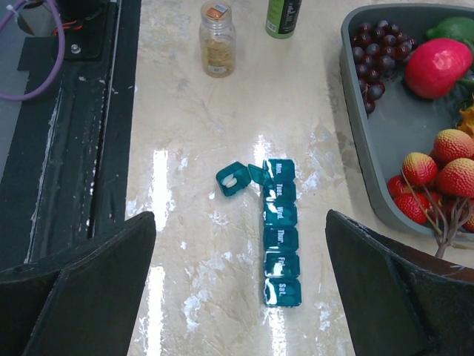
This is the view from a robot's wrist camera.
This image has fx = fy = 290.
Q: How far ahead of the fingertips is the green bottle at (282,15), measured along the gripper's pointing direction?
A: 15.5 in
Q: Align with the green bottle at (282,15): left or right?
A: right
